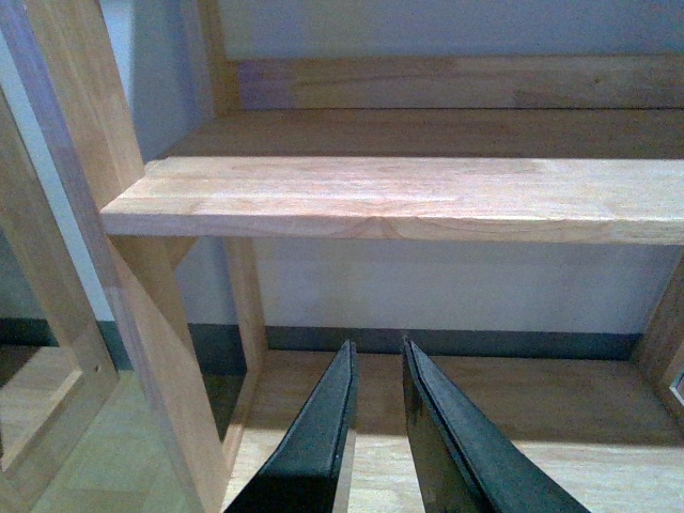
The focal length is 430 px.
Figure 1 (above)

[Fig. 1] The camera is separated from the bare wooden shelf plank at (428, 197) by 28.3 centimeters.
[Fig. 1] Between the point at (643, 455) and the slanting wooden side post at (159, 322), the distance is 62.5 centimeters.
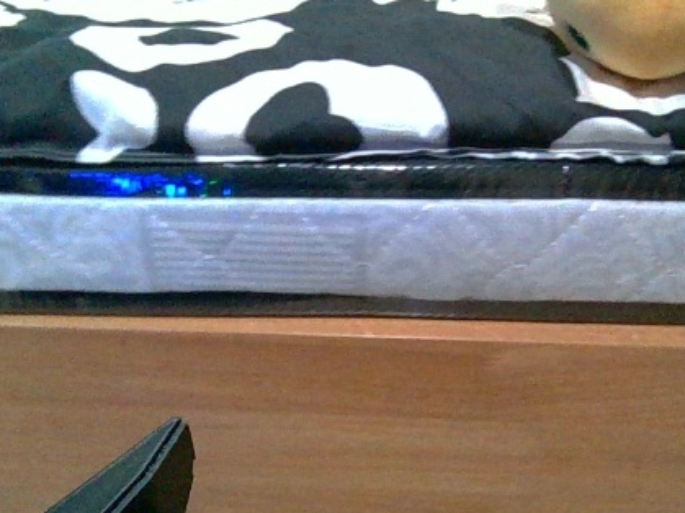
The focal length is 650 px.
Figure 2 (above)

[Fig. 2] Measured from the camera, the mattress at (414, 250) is 31.4 centimeters away.
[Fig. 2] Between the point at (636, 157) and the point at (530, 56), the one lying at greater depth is the point at (530, 56).
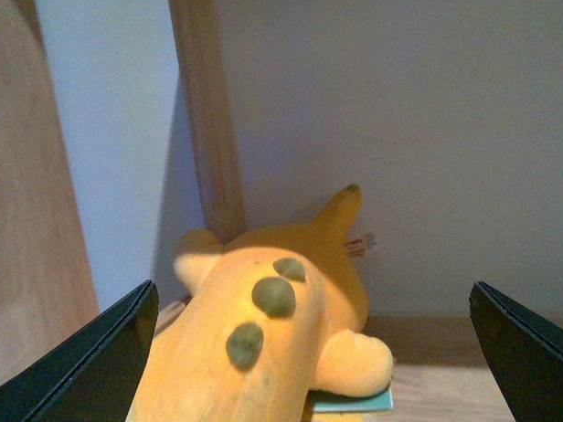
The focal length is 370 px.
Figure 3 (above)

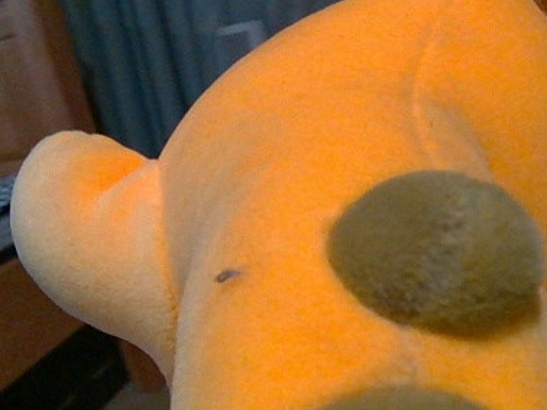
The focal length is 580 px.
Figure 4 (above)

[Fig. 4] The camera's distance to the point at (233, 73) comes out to 12.2 centimeters.
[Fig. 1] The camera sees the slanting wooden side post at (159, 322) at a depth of 35.2 centimeters.
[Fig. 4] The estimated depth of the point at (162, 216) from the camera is 11.7 centimeters.
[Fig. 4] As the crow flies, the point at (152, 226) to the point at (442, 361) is 7.3 centimeters.
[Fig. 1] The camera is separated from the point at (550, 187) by 29.4 centimeters.
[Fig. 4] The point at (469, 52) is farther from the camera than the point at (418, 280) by 5.4 centimeters.
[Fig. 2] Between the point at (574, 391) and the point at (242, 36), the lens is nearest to the point at (574, 391).
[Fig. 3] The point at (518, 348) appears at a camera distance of 8.2 centimeters.
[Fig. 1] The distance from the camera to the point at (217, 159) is 35.8 centimeters.
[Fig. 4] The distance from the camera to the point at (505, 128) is 10.8 centimeters.
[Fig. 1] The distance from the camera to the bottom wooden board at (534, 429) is 59.7 centimeters.
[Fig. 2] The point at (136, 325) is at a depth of 33.6 centimeters.
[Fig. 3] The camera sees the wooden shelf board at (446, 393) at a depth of 26.2 centimeters.
